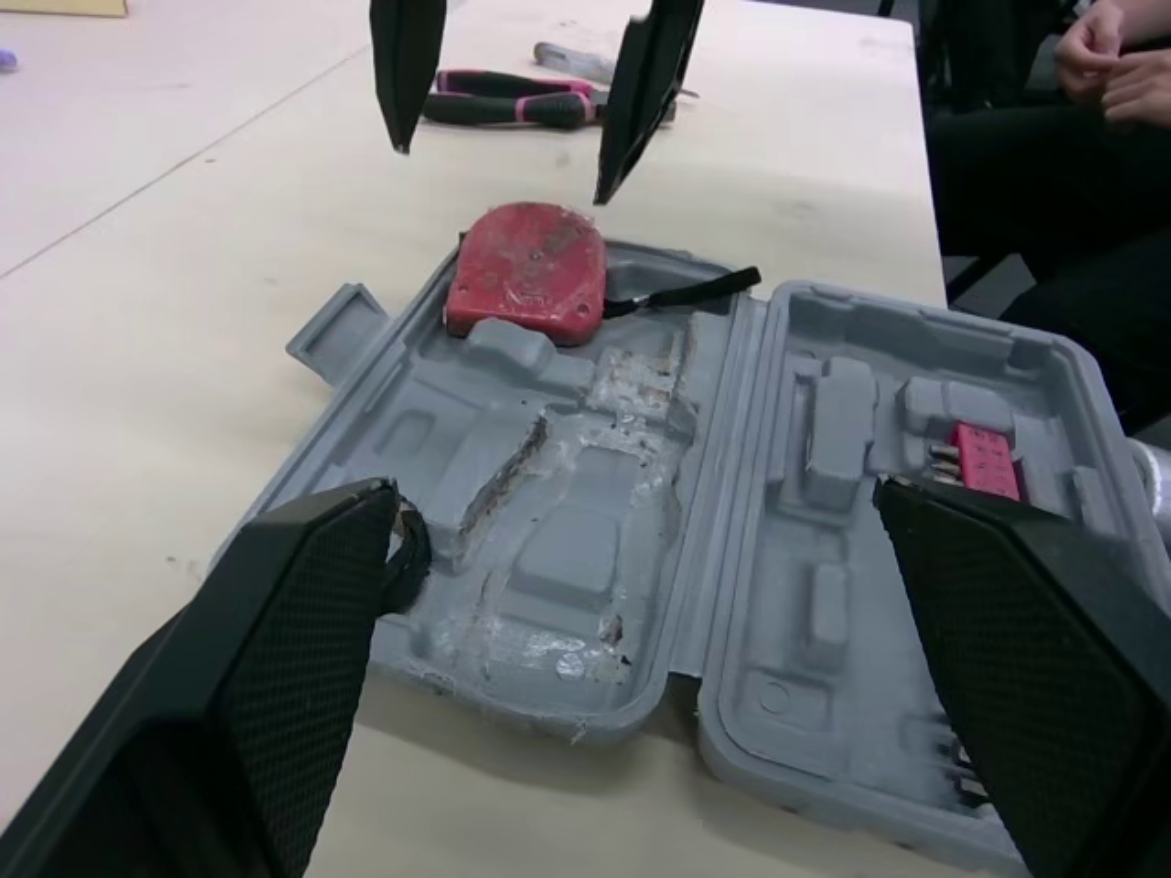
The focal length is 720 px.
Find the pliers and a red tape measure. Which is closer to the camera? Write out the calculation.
Pliers: at (531, 96), depth ≈ 45.3 cm
Red tape measure: at (531, 271), depth ≈ 27.9 cm
Depths: 27.9 < 45.3
Answer: red tape measure
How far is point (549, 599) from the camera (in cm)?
19.6
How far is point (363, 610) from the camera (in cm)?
9.0
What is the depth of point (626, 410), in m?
0.250
